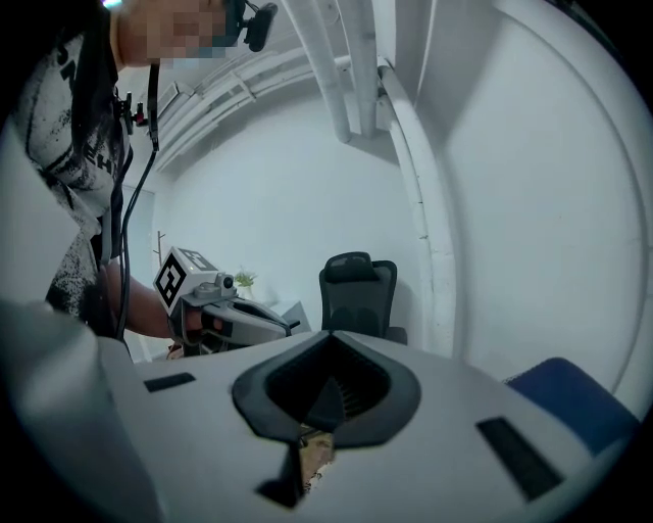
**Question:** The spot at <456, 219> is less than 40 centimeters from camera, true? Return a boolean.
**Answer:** false

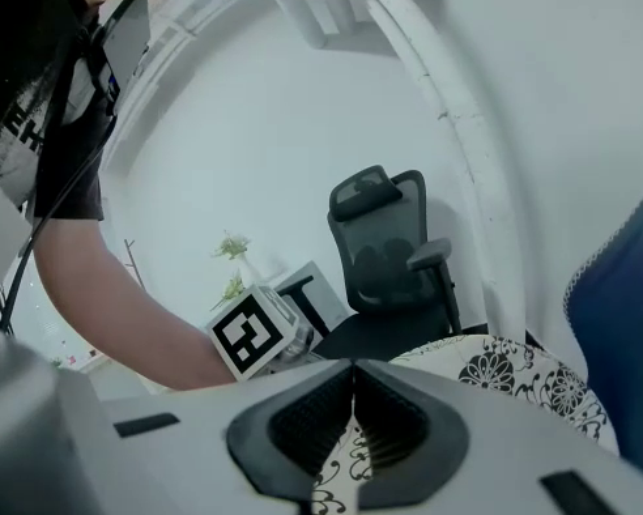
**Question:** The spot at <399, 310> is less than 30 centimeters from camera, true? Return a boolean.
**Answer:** false

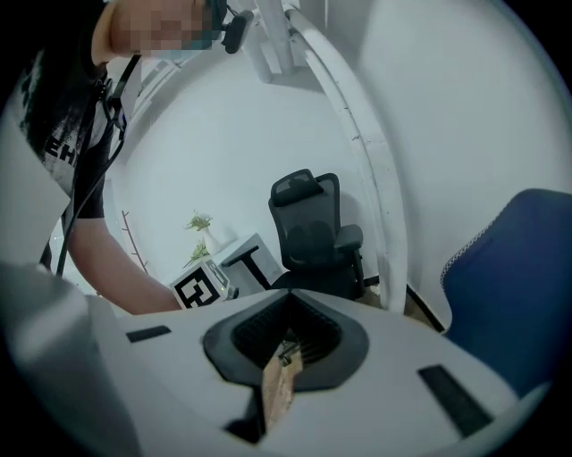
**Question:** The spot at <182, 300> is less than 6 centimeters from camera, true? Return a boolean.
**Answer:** false

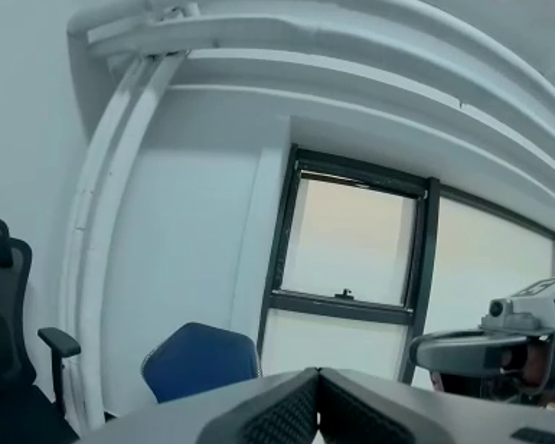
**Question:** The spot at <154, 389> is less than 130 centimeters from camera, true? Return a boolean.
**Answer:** true

